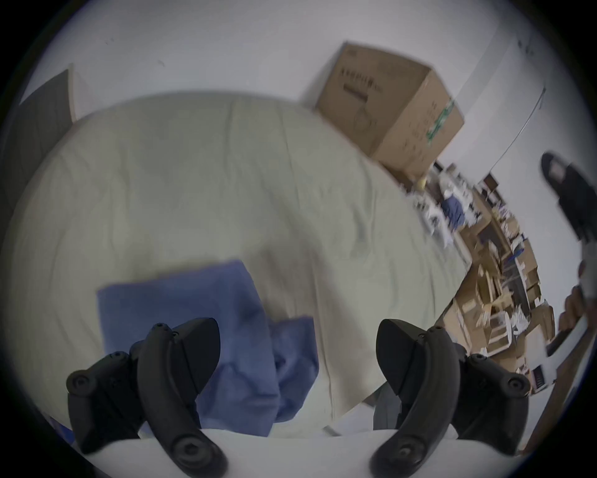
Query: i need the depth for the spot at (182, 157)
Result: 11.8 inches
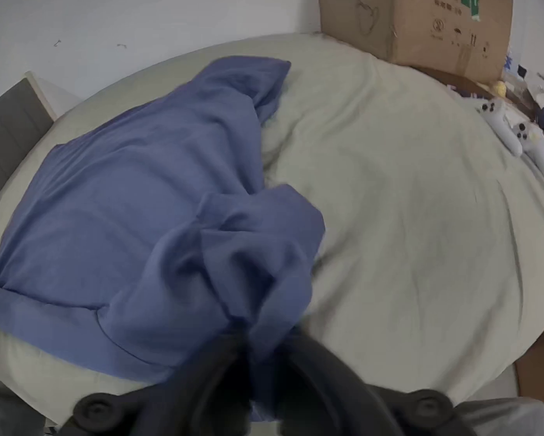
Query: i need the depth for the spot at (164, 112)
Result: 12.1 inches
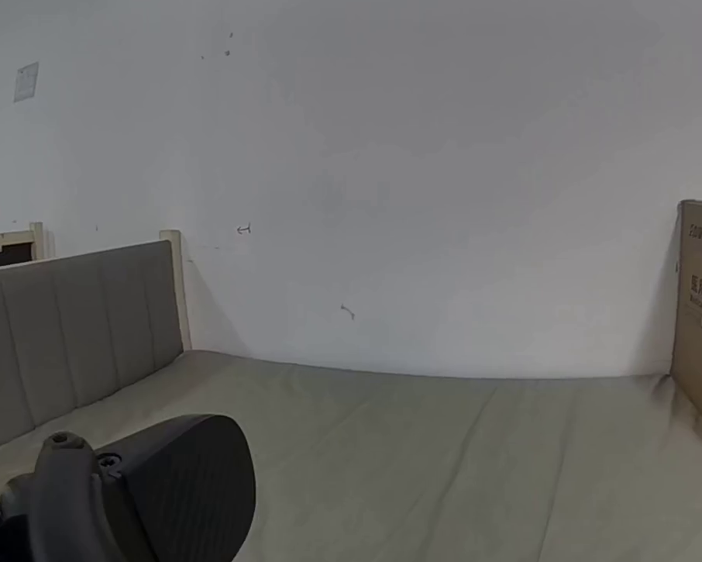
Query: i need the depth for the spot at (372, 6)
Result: 43.1 inches
